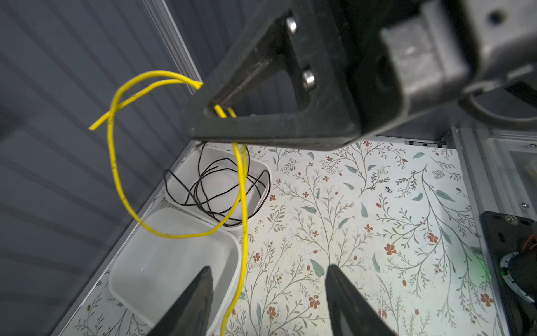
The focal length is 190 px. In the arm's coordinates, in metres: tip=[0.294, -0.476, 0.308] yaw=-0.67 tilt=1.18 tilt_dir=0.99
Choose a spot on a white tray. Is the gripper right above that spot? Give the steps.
White tray: at (157, 265)
Going straight down, the gripper lands at: (305, 320)
Error right in the image ~ -0.304 m
Error up in the image ~ 0.096 m
Image right, in the arm's axes = (cos(yaw), sin(yaw)) = (cos(-0.67), sin(-0.67)) = (0.784, -0.621)
Image up, in the arm's axes = (-sin(yaw), cos(yaw)) = (0.621, 0.784)
Move = error right * image right + error up * image up = -0.304 * (0.784, -0.621) + 0.096 * (0.621, 0.784) = (-0.179, 0.264) m
Goal = tip + move = (0.294, -0.476) + (-0.179, 0.264) = (0.115, -0.212) m
Length of the move = sqrt((-0.179)**2 + 0.264**2) = 0.319 m
Lined up (within 0.02 m)? 0.319 >= 0.02, so no
